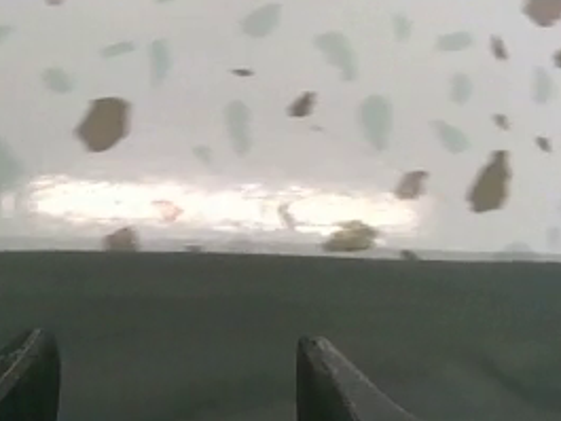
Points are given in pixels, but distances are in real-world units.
Distance from pixel [424, 263] to pixel [229, 231]? -> About 7.1 cm
Distance from pixel [11, 117] to pixel [102, 278]? -> About 5.6 cm
need distance pixel [324, 189] to pixel [409, 138] -> About 3.7 cm
Depth to pixel [229, 231], please. -> About 26.8 cm
which one closer to camera, pixel [352, 20] or pixel [11, 117]? -> Pixel [11, 117]
What distance is pixel [324, 189] from the camera at? -> About 28.1 cm
Looking at this photo, what's the depth of pixel [424, 263]? -> About 29.2 cm
Depth estimate for pixel [409, 138], please. -> About 29.3 cm
